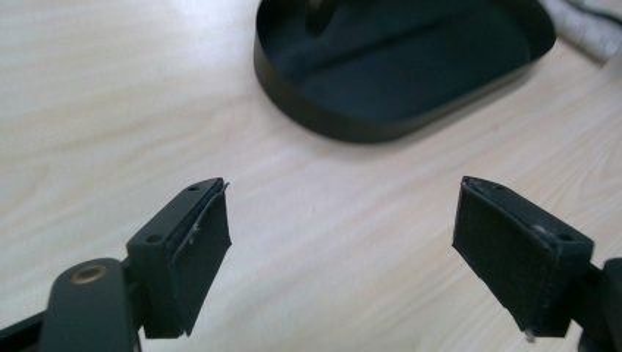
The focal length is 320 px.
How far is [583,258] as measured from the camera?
63mm

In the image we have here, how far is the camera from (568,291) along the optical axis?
65 millimetres

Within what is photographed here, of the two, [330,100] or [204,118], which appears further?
[330,100]

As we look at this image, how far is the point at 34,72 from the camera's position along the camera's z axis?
7.82 inches

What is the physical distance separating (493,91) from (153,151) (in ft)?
0.894

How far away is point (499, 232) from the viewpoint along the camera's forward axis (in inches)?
3.13

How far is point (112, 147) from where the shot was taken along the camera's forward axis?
0.187 m

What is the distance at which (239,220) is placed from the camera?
18.4 centimetres

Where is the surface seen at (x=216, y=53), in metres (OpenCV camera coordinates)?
(-0.070, -0.091, 0.235)

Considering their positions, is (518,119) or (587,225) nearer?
(587,225)

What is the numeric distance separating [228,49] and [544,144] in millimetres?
268

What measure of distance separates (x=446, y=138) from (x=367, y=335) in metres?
0.155

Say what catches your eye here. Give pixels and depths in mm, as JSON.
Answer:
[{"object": "tray", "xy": [316, 122], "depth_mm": 209}]

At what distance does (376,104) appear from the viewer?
24.4 centimetres

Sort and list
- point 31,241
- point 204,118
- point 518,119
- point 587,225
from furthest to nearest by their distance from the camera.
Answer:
point 518,119
point 587,225
point 204,118
point 31,241

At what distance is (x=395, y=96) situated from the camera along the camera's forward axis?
253 millimetres

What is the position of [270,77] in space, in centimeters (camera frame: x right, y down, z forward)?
(-2.7, -6.5, 20.9)

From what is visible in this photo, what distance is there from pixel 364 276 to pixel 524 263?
12.0cm
